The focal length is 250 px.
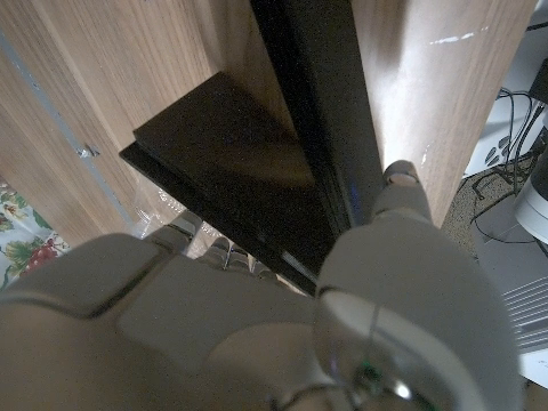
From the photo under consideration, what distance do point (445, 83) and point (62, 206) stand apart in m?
0.629

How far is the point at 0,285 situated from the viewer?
1.713ft

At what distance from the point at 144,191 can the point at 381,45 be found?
34.6 cm

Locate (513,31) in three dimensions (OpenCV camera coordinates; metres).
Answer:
(0.146, -0.098, 0.150)

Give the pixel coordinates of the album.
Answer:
(254, 144)

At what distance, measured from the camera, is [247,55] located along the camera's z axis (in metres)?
0.215

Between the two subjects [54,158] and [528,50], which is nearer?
[54,158]

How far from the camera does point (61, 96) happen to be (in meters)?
0.321

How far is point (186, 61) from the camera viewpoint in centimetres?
23.8

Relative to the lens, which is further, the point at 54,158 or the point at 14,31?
the point at 54,158

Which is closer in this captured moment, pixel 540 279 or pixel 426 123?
pixel 426 123

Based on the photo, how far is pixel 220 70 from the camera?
0.232 metres

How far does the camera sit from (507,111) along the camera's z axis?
26.20 inches

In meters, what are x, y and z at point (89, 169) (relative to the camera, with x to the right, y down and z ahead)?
(-0.275, -0.049, 0.401)

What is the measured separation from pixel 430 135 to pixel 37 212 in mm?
747

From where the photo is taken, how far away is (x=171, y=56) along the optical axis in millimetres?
240

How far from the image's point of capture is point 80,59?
27.8cm
